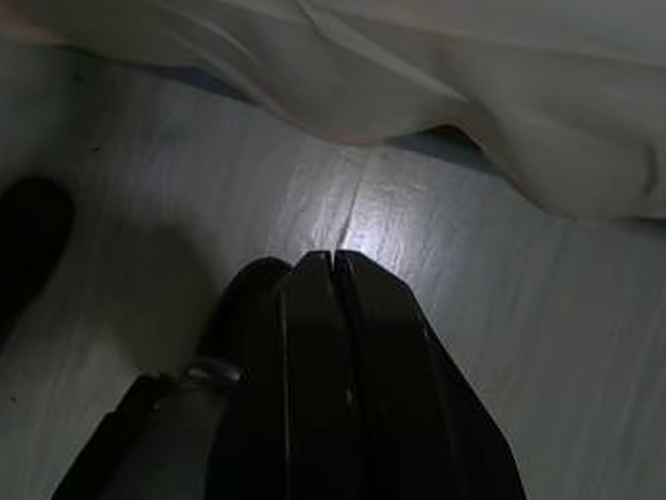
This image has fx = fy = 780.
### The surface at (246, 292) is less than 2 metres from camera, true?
yep

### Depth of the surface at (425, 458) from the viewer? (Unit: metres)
0.073

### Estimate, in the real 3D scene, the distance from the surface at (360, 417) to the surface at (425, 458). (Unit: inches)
0.3

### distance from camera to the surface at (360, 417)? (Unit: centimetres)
7.7

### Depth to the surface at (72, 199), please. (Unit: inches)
24.5

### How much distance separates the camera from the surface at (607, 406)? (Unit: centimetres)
69.3

